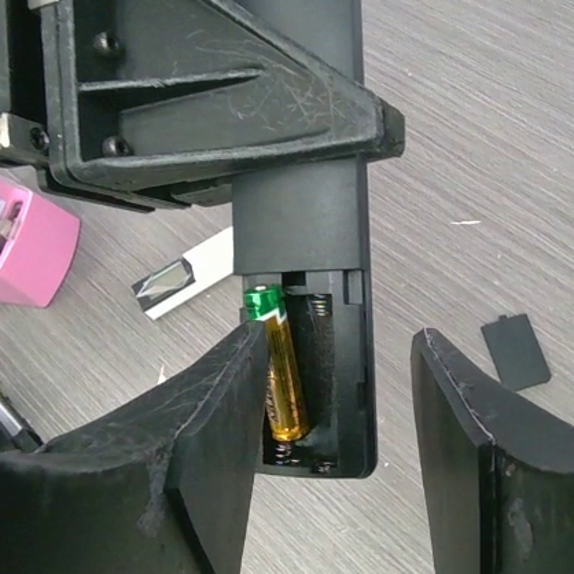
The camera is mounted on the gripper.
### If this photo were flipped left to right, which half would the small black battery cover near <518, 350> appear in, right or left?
left

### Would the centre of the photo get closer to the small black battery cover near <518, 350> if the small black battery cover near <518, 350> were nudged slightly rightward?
no

